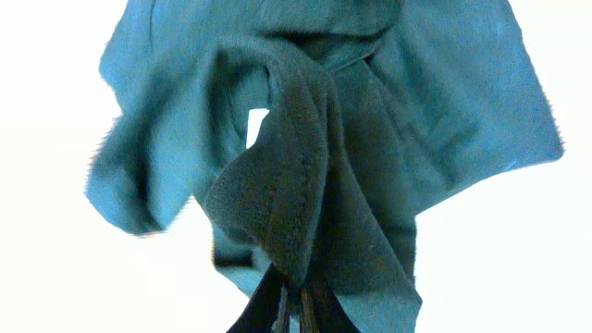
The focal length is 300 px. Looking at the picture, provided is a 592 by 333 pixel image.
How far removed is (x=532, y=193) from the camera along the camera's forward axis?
19.7cm

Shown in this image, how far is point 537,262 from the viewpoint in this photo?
0.693 feet

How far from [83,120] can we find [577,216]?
1.264 feet

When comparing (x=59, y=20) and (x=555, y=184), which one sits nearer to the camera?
(x=555, y=184)

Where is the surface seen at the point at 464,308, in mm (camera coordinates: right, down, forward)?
(135, 113, 234)

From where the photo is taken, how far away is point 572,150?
18.6 cm

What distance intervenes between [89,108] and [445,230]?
0.304 meters

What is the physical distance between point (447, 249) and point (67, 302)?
1.332 ft

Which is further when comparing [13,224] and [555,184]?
[13,224]

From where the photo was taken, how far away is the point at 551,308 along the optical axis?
0.722ft

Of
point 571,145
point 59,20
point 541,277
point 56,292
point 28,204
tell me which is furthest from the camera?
point 56,292

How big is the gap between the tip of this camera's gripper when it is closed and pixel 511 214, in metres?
0.186

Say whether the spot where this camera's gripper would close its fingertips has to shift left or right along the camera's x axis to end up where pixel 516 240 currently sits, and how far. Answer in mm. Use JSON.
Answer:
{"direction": "right", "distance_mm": 158}

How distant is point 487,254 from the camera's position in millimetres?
217

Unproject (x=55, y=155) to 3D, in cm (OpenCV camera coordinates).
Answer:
(-22.5, -0.9, 28.1)

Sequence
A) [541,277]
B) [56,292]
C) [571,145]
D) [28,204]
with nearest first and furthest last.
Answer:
[571,145], [541,277], [28,204], [56,292]

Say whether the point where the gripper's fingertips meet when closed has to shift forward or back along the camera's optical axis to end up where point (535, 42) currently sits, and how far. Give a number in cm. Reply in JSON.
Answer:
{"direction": "forward", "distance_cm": 7.9}

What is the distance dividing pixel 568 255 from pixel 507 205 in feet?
0.186

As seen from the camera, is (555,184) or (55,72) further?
(55,72)

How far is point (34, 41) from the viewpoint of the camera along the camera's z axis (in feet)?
0.818

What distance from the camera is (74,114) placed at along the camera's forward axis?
0.262 metres

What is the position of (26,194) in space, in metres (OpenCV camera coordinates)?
(-0.274, 0.030, 0.306)

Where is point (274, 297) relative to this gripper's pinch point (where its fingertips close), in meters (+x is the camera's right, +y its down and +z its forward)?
(-0.004, -0.005, -0.028)

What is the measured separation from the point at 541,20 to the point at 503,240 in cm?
14.2

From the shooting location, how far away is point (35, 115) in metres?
0.272

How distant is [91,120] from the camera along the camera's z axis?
26.0 centimetres

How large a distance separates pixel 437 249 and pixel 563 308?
0.328ft
